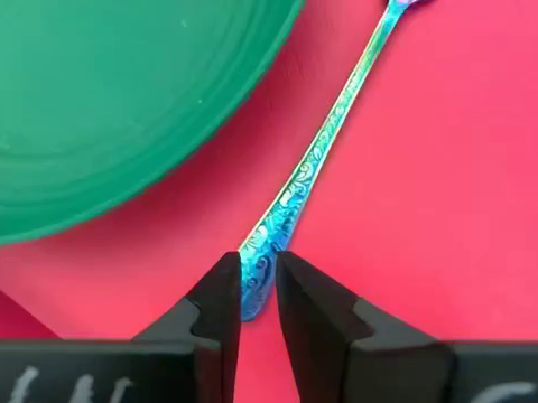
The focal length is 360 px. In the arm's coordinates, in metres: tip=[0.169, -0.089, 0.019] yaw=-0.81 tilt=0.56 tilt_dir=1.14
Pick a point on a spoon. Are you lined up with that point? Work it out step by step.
Spoon: at (270, 234)
Where the gripper would land: (264, 263)
Error right in the image ≈ 0.002 m
Error up in the image ≈ 0.011 m
Image right, in the arm's axes = (cos(yaw), sin(yaw)) = (cos(-0.81), sin(-0.81)) = (0.689, -0.724)
Image up, in the arm's axes = (-sin(yaw), cos(yaw)) = (0.724, 0.689)
Move = error right · image right + error up · image up = 0.002 · (0.689, -0.724) + 0.011 · (0.724, 0.689) = (0.009, 0.006) m
New position = tip + move = (0.169, -0.089) + (0.009, 0.006) = (0.178, -0.083) m
Distance to move = √(0.009² + 0.006²) = 0.011 m
Lined up (within 0.02 m)? 0.011 < 0.02, so yes
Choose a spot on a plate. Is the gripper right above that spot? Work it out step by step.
Plate: at (42, 101)
Where the gripper would land: (264, 263)
Error right in the image ≈ -0.098 m
Error up in the image ≈ 0.071 m
Image right, in the arm's axes = (cos(yaw), sin(yaw)) = (cos(-0.81), sin(-0.81)) = (0.689, -0.724)
Image up, in the arm's axes = (-sin(yaw), cos(yaw)) = (0.724, 0.689)
Move = error right · image right + error up · image up = -0.098 · (0.689, -0.724) + 0.071 · (0.724, 0.689) = (-0.016, 0.120) m
New position = tip + move = (0.169, -0.089) + (-0.016, 0.120) = (0.153, 0.031) m
Distance to move = √((-0.016)² + 0.120²) = 0.121 m
Lined up (within 0.02 m)? 0.121 ≥ 0.02, so no
